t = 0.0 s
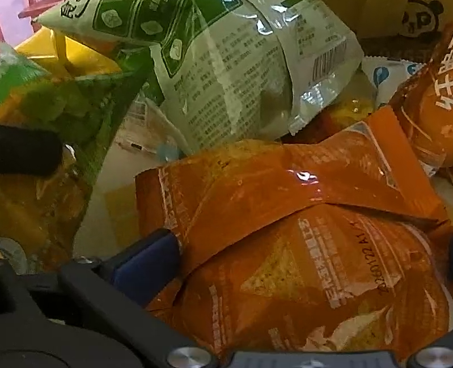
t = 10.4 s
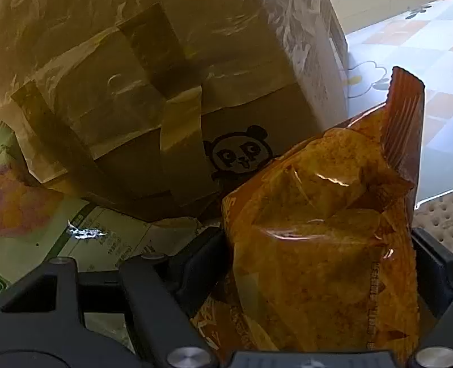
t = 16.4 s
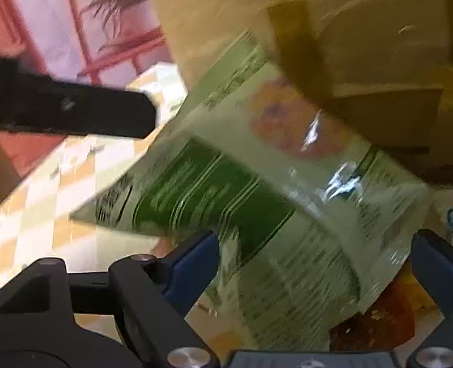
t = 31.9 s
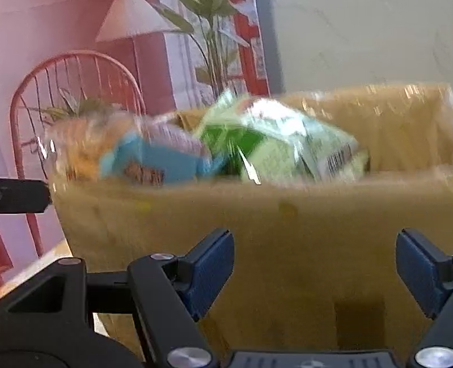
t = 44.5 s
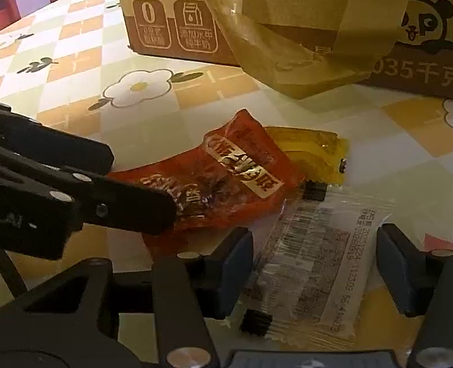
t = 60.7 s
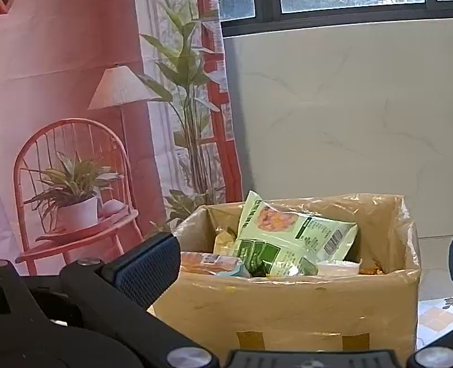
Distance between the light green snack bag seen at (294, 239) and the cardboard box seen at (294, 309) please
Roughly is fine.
Around 115mm
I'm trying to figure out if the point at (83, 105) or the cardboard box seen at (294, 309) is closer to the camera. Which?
The cardboard box seen at (294, 309)
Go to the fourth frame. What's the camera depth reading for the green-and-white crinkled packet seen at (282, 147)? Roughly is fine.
Around 312mm
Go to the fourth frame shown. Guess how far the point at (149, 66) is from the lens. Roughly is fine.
Around 1205mm
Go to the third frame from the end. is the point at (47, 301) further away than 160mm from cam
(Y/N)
N
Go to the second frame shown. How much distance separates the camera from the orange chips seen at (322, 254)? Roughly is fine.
Around 108mm
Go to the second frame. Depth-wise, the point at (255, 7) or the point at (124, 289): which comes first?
The point at (124, 289)
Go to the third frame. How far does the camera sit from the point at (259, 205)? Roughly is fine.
Around 179mm
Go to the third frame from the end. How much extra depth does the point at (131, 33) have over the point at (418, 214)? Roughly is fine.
Around 963mm
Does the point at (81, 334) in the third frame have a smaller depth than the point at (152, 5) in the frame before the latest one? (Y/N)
Y
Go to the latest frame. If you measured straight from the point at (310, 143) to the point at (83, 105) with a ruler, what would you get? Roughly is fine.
Around 990mm
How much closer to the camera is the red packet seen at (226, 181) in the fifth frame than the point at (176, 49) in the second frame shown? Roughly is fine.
39mm
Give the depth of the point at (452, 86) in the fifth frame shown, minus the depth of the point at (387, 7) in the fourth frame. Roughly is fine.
-1152mm
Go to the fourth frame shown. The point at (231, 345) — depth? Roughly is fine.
Around 275mm
